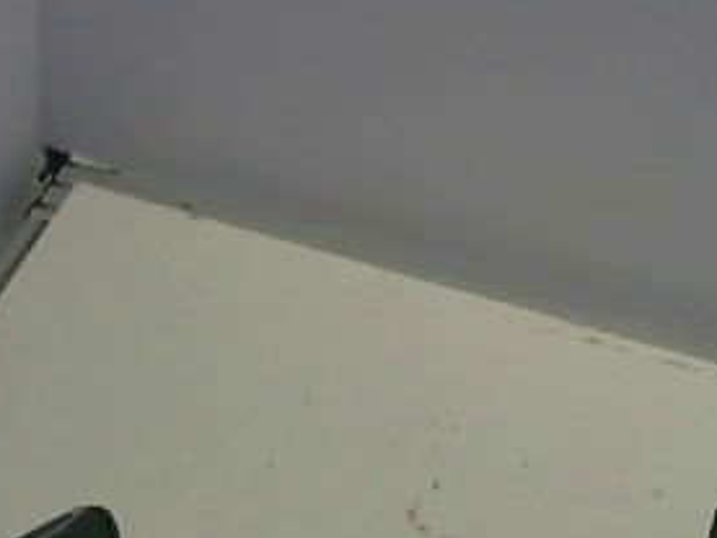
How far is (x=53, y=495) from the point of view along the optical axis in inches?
23.17

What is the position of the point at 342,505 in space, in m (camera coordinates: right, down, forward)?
(-0.009, 0.147, 0.622)

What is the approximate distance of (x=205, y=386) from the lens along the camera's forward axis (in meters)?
0.678

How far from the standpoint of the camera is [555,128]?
75.2cm

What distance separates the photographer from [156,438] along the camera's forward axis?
635 millimetres

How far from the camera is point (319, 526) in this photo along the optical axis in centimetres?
60.6

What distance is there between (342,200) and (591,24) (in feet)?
0.795

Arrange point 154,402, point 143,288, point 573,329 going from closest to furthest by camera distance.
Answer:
point 154,402 < point 143,288 < point 573,329

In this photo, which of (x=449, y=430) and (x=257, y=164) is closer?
(x=449, y=430)

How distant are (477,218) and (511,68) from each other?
13.1 centimetres

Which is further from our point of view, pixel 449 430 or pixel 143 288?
pixel 143 288

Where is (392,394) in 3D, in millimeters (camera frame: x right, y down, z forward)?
(24, 88, 707)

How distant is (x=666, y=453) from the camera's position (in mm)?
714

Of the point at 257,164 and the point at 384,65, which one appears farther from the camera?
the point at 257,164

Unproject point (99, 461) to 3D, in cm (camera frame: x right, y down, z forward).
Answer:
(-15.3, 11.6, 61.5)

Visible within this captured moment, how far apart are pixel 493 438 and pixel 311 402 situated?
0.418 ft

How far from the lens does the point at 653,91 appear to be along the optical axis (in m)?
0.720

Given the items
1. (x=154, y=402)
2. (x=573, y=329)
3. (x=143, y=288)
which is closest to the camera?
(x=154, y=402)

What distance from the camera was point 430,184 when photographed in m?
0.801

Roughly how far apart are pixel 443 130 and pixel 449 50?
6.4 cm

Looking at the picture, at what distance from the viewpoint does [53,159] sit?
2.812 feet

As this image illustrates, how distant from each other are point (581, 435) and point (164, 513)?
298 millimetres

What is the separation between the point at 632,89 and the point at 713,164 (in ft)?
0.289
